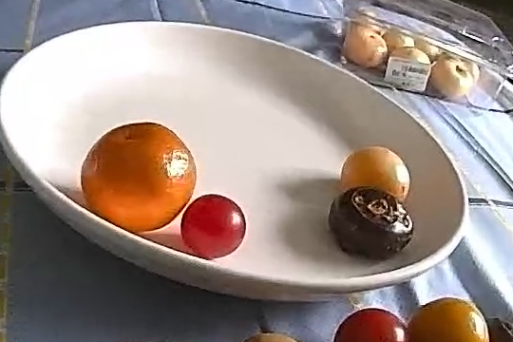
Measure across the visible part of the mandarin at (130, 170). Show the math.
Physical span ≈ 4.6 cm
Edges: (93, 145), (186, 207)
Apparent span = √((186 − 93)² + (207 − 145)²) = 112 px
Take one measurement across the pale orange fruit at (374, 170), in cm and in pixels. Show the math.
Physical span ≈ 3.7 cm
Edges: (342, 165), (409, 176)
Apparent span = √((409 − 342)² + (176 − 165)²) = 68 px
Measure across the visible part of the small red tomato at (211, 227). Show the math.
Physical span ≈ 2.8 cm
Edges: (180, 227), (246, 227)
Apparent span = 246 − 180 = 66 px
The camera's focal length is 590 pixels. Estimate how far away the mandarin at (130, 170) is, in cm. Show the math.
Depth = focal length × physical span ÷ apparent span = 590 × 4.6 ÷ 112 = 24.2 cm
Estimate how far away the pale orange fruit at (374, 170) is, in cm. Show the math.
Depth = focal length × physical span ÷ apparent span = 590 × 3.7 ÷ 68 = 32.1 cm
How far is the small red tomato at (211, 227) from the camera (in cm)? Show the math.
Depth = focal length × physical span ÷ apparent span = 590 × 2.8 ÷ 66 = 25.0 cm
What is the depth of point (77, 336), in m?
0.21
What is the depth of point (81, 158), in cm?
28.6
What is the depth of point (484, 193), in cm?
38.8
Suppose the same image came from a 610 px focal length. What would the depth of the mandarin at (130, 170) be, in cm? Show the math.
Depth = focal length × physical span ÷ apparent span = 610 × 4.6 ÷ 112 = 25.1 cm
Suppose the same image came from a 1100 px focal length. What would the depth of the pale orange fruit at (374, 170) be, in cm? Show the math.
Depth = focal length × physical span ÷ apparent span = 1100 × 3.7 ÷ 68 = 59.9 cm
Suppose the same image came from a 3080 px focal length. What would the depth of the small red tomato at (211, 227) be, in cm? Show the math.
Depth = focal length × physical span ÷ apparent span = 3080 × 2.8 ÷ 66 = 130.7 cm
